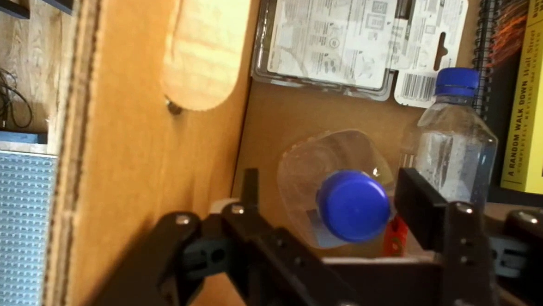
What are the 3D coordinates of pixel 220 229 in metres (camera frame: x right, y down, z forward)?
(-0.018, 0.027, 0.118)

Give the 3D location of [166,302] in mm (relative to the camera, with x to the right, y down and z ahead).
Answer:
(-25, 36, 81)

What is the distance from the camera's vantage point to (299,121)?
1.062 ft

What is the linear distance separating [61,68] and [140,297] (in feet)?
4.386

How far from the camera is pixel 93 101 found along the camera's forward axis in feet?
0.244

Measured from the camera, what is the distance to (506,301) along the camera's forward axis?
0.254ft

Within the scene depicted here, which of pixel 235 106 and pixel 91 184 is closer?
pixel 91 184

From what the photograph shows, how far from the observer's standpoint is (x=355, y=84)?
29.8 centimetres

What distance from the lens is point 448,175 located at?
26.1 centimetres

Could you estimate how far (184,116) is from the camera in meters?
0.143

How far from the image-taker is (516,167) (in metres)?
0.290

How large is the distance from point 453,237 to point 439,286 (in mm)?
20

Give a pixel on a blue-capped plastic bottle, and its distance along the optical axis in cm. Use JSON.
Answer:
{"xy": [355, 206], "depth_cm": 14.3}

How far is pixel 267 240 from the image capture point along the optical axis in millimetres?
96

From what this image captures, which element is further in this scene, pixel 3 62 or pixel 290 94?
pixel 3 62

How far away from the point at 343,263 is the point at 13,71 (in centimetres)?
145.0

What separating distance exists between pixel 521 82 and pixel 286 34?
20.7cm
